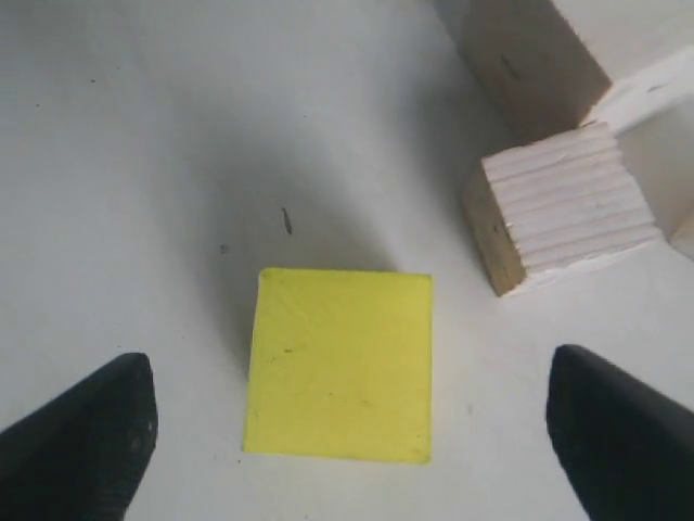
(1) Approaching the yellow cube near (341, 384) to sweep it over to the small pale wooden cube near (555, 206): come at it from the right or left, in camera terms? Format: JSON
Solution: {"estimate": "left"}
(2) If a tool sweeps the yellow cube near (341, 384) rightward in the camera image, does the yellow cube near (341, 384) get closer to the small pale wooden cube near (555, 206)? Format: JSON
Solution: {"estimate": "yes"}
